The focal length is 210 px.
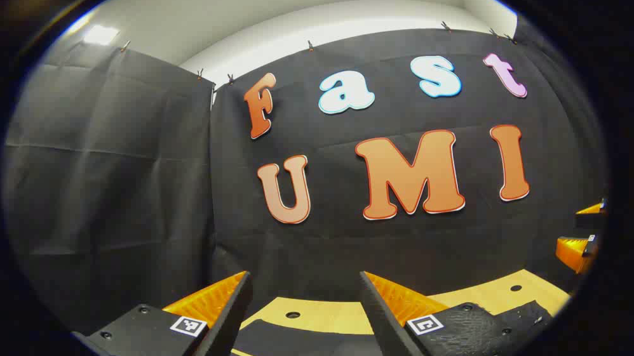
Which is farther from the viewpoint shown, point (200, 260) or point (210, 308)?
point (200, 260)

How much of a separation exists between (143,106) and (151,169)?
1.138ft

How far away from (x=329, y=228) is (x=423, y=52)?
0.968 meters

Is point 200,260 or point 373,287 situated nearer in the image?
point 373,287

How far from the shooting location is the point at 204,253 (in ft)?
2.728

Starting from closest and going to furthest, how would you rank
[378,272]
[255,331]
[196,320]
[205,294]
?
[196,320] → [205,294] → [255,331] → [378,272]

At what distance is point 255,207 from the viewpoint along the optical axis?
35.51 inches

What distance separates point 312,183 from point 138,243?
0.785 m

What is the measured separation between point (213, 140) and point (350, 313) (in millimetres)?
1157

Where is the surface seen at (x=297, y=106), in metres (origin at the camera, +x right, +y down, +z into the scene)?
(-0.082, -0.363, 0.849)

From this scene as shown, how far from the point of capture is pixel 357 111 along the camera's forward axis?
2.435ft

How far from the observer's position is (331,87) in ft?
2.592

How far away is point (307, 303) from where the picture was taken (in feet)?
2.336

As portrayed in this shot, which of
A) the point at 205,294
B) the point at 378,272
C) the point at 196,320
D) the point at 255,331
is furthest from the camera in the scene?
the point at 378,272

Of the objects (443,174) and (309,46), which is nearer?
(443,174)

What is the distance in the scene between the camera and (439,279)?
1.925 feet

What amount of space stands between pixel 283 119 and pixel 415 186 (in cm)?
63.2

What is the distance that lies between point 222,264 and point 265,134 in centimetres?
79.2

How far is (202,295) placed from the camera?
92 mm

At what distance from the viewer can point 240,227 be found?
91.8cm

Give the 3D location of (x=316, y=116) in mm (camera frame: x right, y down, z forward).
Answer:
(1, -291, 810)

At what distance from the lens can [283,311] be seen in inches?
25.04

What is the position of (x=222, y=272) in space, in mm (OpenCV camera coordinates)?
(-487, 559, 870)
